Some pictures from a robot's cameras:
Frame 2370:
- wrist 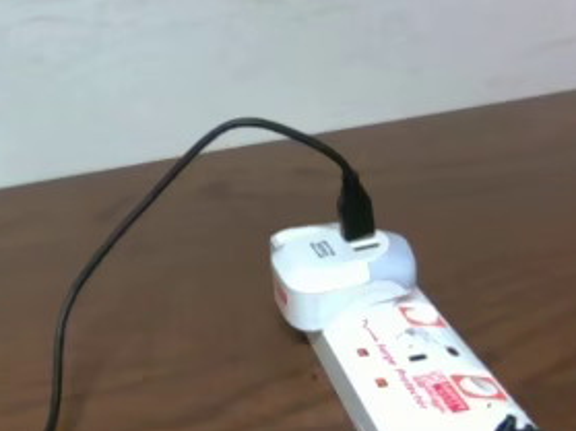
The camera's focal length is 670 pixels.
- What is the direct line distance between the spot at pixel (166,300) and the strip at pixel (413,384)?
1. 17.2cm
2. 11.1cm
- 1
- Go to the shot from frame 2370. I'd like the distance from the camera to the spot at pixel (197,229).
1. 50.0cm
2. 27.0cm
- 1
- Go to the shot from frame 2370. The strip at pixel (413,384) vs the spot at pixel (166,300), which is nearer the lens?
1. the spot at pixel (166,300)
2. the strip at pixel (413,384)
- 2
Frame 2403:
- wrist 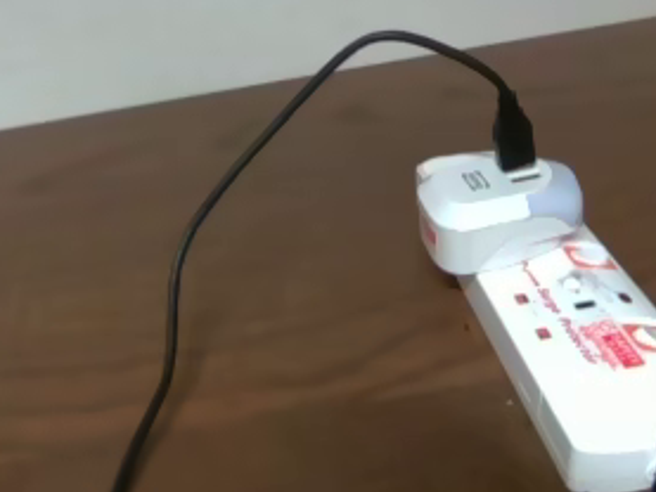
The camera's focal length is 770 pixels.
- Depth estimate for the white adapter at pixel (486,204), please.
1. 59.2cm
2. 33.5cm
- 2
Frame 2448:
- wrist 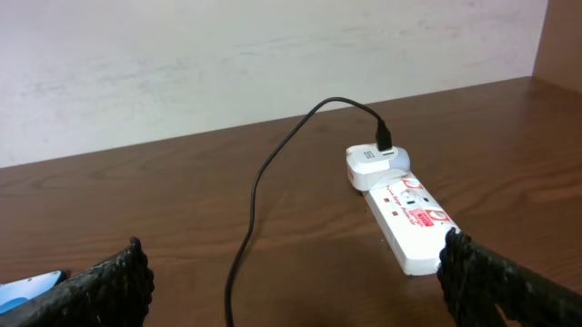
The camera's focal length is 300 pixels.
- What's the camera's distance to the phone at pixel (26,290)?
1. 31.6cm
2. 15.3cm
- 1
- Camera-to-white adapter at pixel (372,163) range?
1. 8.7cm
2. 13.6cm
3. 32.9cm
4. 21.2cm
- 3
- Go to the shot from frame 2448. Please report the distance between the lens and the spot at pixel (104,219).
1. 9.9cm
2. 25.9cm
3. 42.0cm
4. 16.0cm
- 3
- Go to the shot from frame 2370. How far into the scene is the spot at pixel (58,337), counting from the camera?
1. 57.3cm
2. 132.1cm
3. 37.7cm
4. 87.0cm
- 3
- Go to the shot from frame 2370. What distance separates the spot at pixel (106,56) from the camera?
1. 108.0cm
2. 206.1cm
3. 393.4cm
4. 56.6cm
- 4
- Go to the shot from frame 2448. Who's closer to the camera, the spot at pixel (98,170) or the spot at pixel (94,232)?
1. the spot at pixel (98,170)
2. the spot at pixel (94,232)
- 2
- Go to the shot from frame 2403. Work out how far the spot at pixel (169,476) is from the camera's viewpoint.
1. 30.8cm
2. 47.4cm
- 1
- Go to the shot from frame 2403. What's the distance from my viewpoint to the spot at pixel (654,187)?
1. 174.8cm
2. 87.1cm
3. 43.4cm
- 3
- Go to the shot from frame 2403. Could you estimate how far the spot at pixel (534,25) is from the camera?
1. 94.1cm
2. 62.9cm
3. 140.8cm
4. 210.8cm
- 2
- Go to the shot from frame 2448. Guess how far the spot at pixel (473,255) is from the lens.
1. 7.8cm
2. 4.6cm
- 1
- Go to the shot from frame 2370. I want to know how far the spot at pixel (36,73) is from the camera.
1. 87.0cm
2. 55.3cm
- 2
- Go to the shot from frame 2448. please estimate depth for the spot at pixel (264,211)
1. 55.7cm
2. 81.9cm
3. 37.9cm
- 3
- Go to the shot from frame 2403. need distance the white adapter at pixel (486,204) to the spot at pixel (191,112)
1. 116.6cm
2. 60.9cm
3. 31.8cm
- 3
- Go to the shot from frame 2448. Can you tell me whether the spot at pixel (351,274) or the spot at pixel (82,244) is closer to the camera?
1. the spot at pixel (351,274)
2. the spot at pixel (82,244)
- 1
